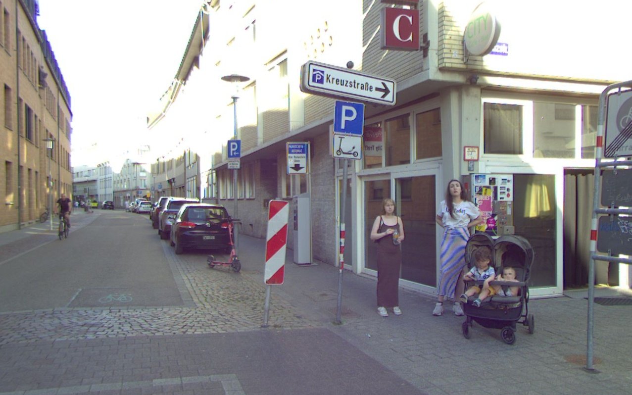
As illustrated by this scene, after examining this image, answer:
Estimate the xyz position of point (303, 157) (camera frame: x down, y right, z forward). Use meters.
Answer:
(-0.95, -0.31, 11.92)

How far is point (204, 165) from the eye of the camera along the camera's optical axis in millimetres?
30621

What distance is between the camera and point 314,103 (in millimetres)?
11837

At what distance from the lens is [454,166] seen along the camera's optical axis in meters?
7.16

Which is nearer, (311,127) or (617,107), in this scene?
(617,107)

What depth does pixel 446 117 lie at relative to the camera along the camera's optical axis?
7178mm

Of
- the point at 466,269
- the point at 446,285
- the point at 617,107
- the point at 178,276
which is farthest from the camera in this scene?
the point at 178,276

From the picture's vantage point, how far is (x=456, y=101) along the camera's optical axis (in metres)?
7.15

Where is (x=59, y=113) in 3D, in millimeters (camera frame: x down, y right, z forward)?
(-8706, -27565, 51270)

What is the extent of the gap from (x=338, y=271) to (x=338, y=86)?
4605 millimetres

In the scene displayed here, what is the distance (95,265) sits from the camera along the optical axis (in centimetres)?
1050

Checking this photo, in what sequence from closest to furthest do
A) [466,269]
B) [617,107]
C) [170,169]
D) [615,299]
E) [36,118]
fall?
[617,107] → [466,269] → [615,299] → [36,118] → [170,169]

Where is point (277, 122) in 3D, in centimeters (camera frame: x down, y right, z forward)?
(-219, -118, 1480)

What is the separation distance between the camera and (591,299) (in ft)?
24.2

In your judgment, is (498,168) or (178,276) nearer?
(498,168)

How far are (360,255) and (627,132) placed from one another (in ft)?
20.2

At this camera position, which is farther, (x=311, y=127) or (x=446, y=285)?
(x=311, y=127)

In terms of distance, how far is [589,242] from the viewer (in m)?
4.73

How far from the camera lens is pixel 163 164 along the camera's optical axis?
6183 cm

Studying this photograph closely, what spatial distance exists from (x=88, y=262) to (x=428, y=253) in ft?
25.2

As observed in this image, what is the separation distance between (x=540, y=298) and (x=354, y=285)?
2914mm

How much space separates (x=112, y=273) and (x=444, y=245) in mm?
6543

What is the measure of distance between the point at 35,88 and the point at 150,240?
23751 millimetres
